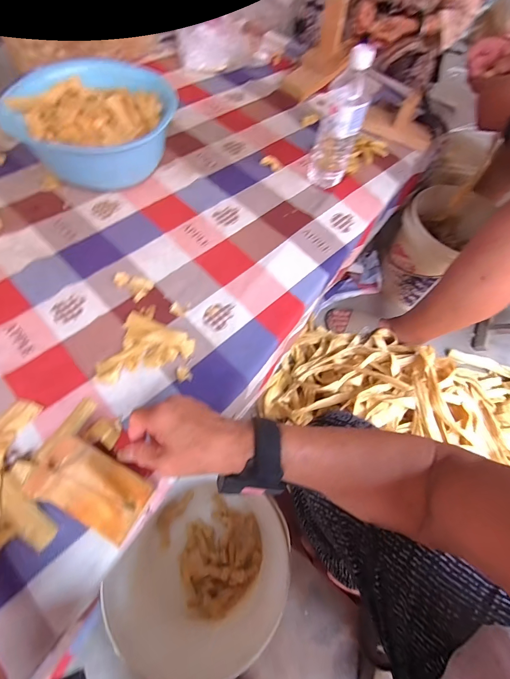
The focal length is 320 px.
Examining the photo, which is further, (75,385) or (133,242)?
(133,242)

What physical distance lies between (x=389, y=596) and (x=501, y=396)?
2.439ft

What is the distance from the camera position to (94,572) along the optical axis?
323 mm

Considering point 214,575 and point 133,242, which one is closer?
point 133,242

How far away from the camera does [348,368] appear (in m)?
0.776

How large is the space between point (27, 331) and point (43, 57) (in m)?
0.761

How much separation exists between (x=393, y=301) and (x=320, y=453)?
85.7 centimetres

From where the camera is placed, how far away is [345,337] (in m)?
0.882

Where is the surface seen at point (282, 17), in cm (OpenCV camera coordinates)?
(14.2, -166.6, 165.7)

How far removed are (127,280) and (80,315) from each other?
85mm

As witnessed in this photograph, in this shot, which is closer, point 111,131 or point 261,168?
point 111,131

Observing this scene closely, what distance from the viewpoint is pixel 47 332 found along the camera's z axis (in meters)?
0.448

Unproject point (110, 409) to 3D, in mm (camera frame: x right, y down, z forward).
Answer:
(-181, 87, 402)

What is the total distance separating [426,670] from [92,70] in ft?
3.284

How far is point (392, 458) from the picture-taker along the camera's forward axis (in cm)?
30.1

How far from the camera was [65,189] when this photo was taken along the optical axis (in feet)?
1.945

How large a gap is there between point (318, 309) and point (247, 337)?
1.788 ft

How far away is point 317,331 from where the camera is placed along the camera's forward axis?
3.027 feet

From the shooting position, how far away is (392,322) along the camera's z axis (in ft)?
2.835

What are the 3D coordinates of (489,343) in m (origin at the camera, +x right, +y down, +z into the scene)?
(0.726, 0.013, 0.993)

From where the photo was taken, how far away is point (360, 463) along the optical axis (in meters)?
0.295

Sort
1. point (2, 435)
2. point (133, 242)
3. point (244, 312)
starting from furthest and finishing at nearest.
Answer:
point (133, 242) > point (244, 312) > point (2, 435)

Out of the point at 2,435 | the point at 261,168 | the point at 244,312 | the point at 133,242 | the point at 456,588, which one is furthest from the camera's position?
the point at 261,168
